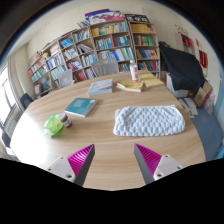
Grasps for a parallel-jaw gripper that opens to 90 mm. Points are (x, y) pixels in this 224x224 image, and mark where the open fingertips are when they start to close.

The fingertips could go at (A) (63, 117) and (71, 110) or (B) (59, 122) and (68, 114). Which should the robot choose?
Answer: B

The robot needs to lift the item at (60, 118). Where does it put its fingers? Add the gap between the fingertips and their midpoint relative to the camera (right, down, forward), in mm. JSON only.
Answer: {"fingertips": [[59, 122], [68, 115]], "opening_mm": 76, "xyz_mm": [-298, 46, 487]}

